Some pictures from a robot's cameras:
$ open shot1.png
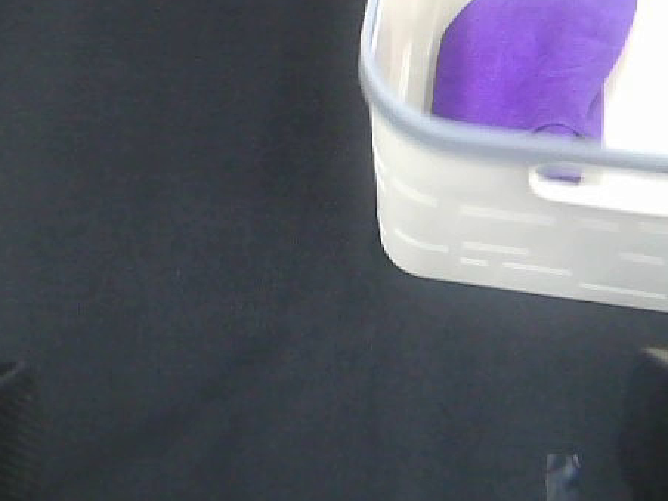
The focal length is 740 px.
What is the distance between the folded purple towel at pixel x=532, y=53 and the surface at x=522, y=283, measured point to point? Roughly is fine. Approximately 0.16 metres
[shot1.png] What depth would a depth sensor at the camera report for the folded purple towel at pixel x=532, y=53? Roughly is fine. Approximately 0.50 metres
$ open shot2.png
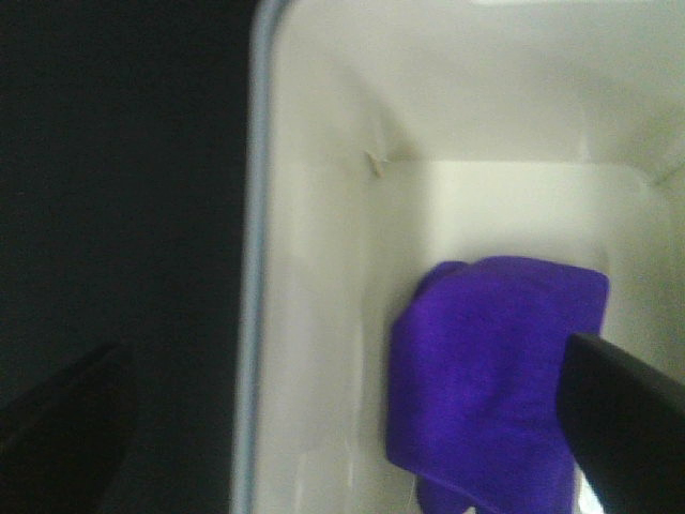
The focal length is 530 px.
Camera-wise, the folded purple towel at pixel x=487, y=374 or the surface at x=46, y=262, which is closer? The folded purple towel at pixel x=487, y=374
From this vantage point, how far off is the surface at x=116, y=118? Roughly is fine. Approximately 0.42 metres
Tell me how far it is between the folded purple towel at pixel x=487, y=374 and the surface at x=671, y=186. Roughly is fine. Approximately 0.17 metres
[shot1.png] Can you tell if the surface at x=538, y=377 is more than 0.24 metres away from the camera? Yes
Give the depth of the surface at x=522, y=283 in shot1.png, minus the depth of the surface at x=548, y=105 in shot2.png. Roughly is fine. 0.16 metres
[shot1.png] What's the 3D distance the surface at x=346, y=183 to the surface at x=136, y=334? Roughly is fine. Approximately 0.17 metres
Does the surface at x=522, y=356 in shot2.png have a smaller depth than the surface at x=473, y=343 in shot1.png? Yes
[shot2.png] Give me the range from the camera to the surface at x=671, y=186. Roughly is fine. Approximately 0.34 metres
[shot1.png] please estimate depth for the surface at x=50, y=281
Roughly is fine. Approximately 0.48 metres
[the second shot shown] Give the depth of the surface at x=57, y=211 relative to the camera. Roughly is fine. Approximately 0.41 metres
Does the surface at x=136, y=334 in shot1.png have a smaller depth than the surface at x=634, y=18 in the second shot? No
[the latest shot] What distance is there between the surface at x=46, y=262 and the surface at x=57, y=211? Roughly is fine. Approximately 0.04 metres
